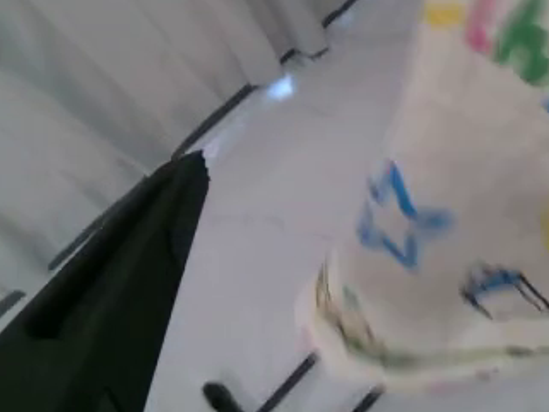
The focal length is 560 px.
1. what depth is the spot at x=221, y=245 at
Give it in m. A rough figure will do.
approximately 1.34 metres
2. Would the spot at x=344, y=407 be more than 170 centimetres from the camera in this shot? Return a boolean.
false
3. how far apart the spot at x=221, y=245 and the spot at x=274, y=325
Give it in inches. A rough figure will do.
approximately 10 inches
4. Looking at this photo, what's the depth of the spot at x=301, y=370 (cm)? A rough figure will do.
approximately 109 centimetres
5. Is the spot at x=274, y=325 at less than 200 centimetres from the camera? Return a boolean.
true
